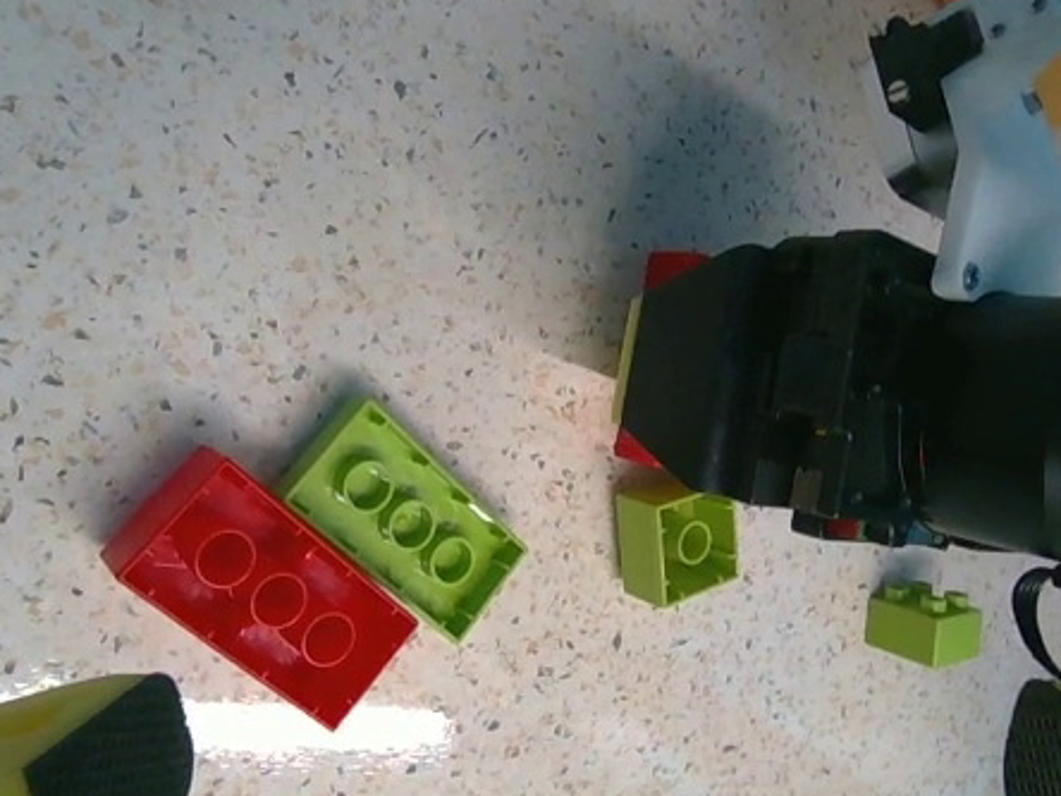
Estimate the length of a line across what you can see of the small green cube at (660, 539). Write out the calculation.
Actual size ≈ 3.8 cm
Edges: (615, 539), (737, 539)
Size in pixels = 737 − 615 = 122 px
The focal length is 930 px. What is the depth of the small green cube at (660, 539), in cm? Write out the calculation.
Distance from the camera = focal length × actual size ÷ size in pixels = 930 × 3.8 ÷ 122 = 29.0 cm
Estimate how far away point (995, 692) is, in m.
0.439
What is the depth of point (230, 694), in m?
0.221
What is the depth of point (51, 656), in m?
0.197
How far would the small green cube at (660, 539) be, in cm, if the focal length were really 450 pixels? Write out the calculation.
Distance from the camera = focal length × actual size ÷ size in pixels = 450 × 3.8 ÷ 122 = 14.0 cm
